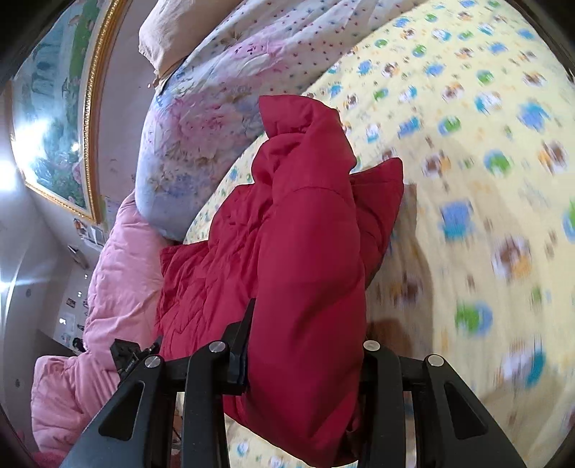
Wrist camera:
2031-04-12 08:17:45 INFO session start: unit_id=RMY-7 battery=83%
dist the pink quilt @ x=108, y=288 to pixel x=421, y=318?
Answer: Approximately 93.0cm.
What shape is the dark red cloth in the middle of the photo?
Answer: It is an irregular, crumpled bundle with bulging folds.
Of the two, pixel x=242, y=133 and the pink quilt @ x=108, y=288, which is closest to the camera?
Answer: Pixel x=242, y=133.
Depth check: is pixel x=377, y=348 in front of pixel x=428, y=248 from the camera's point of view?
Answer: Yes.
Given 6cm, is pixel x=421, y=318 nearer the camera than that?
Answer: No.
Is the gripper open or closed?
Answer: Open, with its fingers apart
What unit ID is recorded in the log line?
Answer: The unit ID is RMY-7
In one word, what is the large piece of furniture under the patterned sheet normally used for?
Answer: Sleeping
